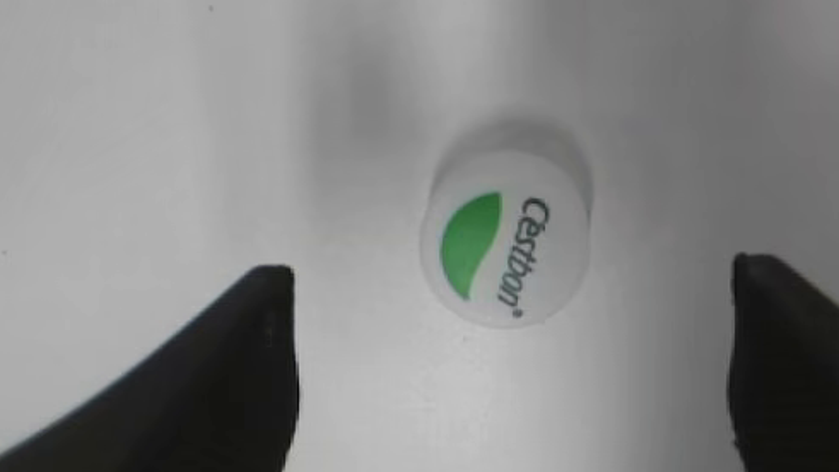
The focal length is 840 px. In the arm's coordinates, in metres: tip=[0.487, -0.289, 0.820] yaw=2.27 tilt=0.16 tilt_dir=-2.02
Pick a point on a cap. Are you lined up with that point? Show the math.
Cap: pixel (503, 238)
Where the gripper would land: (520, 248)
Offset right in the picture ≈ -0.004 m
Offset up in the picture ≈ 0.002 m
Picture right, in the arm's axes = (cos(yaw), sin(yaw)) = (cos(2.27), sin(2.27)) = (-0.644, 0.765)
Picture up, in the arm's axes = (-sin(yaw), cos(yaw)) = (-0.765, -0.644)
Move = offset right × picture right + offset up × picture up = -0.004 × (-0.644, 0.765) + 0.002 × (-0.765, -0.644) = (0.001, -0.004) m
Target = tip + move = (0.487, -0.289) + (0.001, -0.004) = (0.488, -0.293) m
Length of the move = √(0.001² + (-0.004)²) = 0.004 m
Lined up (within 0.02 m)? 0.004 < 0.02, so yes
